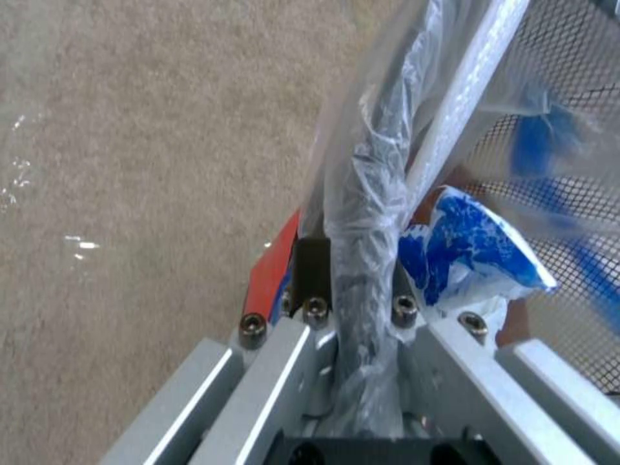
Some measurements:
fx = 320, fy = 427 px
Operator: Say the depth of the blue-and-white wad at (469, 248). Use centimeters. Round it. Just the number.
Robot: 13
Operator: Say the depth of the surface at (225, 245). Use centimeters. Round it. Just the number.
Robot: 43
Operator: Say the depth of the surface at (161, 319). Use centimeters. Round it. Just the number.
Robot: 37
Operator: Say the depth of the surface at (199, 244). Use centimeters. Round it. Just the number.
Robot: 42
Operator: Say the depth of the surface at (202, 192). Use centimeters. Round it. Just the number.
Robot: 44
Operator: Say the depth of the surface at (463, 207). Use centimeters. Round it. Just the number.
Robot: 13
